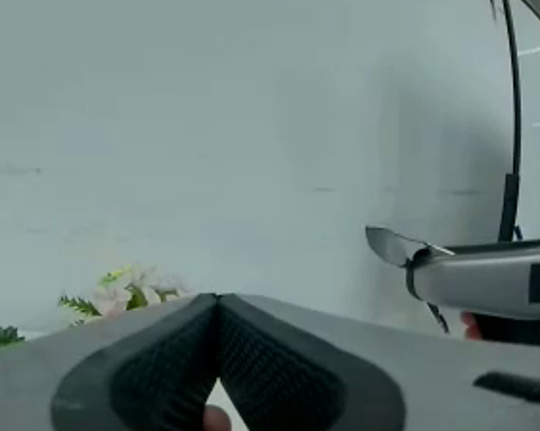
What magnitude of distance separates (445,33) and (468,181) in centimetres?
62.3

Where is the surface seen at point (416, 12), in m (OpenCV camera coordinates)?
(0.576, -0.707, 0.874)

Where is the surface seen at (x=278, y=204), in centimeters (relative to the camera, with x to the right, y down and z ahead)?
(2.2, -2.7, 71.2)

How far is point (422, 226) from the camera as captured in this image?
1.043m

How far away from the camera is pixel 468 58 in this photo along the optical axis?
109.1cm

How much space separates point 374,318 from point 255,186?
2.186ft

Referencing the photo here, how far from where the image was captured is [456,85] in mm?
1051

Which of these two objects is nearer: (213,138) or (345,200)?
(213,138)

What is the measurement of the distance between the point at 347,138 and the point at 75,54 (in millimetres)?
701

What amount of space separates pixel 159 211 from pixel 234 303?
0.514 meters

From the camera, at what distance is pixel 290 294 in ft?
2.585

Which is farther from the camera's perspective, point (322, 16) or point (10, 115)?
point (322, 16)

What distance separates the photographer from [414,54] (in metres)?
0.889

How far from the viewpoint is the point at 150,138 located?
0.533m

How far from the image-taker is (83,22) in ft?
1.345

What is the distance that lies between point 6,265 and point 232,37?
696 mm

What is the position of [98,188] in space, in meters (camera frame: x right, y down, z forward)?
(-0.334, -0.043, 0.503)

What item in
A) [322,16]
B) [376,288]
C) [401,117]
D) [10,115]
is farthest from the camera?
[376,288]

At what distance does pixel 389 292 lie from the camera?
1.012m

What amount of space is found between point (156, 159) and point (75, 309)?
12.59 inches

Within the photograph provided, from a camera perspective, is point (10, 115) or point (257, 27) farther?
point (257, 27)

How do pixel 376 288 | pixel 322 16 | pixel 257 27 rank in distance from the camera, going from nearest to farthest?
pixel 257 27, pixel 322 16, pixel 376 288

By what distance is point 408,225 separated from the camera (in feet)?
3.265
